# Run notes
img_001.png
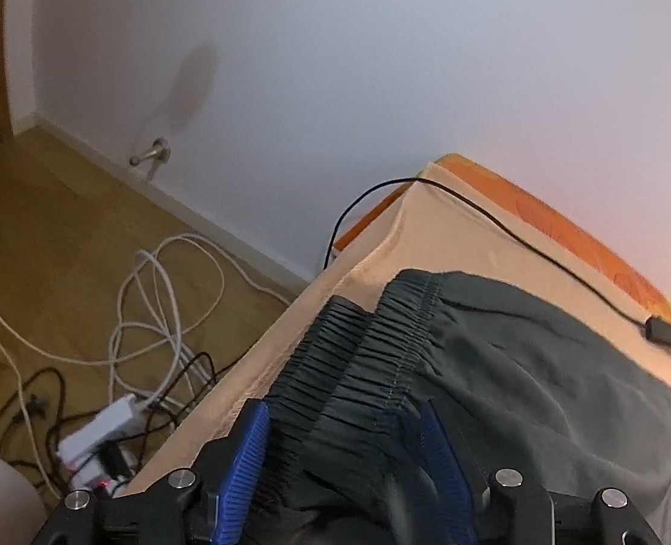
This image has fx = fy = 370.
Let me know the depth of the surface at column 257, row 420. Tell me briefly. Roughly 9.6 centimeters.
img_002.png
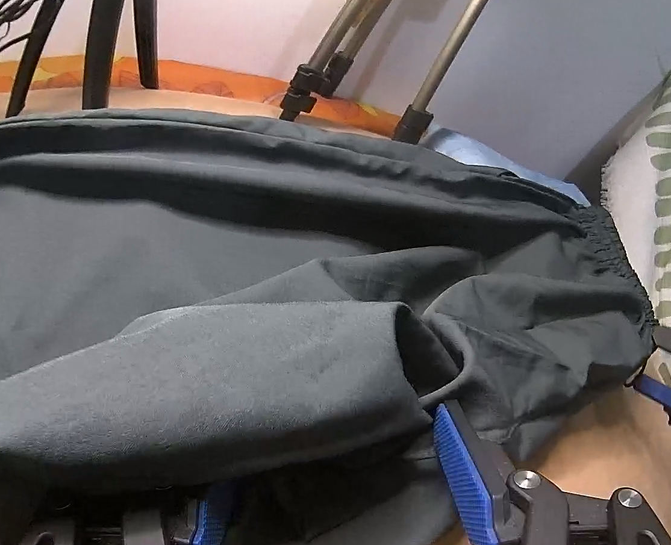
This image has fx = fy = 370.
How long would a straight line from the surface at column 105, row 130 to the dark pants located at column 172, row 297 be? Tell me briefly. About 9.0 centimeters apart.
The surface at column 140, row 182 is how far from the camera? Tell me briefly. 14.0 centimeters, roughly.
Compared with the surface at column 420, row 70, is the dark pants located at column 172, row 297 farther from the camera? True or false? false
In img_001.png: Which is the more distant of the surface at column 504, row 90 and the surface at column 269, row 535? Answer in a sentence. That's the surface at column 504, row 90.
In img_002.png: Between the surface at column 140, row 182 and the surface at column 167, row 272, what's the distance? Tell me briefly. Close to 4.5 centimeters.
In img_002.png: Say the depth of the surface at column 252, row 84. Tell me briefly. 28.9 centimeters from the camera.
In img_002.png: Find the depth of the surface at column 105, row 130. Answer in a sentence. It's 13.9 centimeters away.
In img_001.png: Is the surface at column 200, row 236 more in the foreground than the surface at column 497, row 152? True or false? false
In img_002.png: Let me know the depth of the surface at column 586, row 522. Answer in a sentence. It's roughly 5.2 centimeters from the lens.
